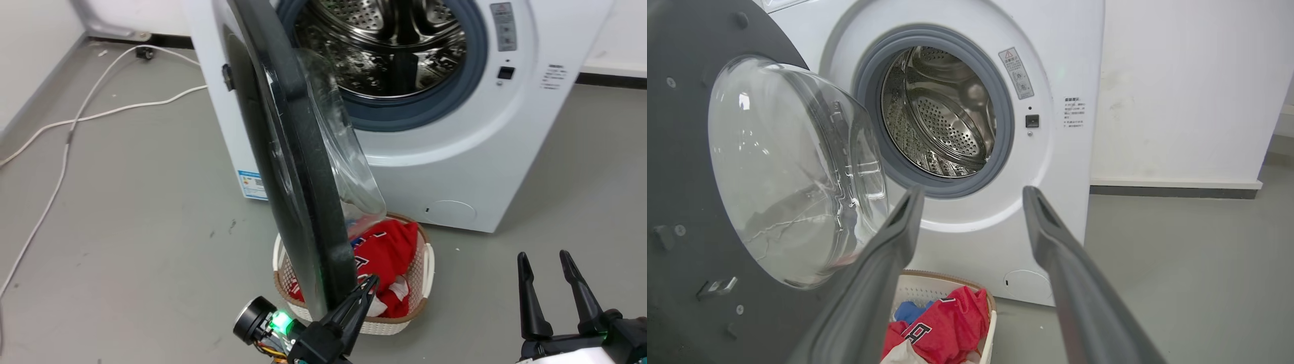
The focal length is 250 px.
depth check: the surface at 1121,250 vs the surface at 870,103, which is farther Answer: The surface at 1121,250.
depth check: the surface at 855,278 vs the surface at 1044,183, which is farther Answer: The surface at 1044,183.
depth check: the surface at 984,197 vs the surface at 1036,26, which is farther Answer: The surface at 984,197.
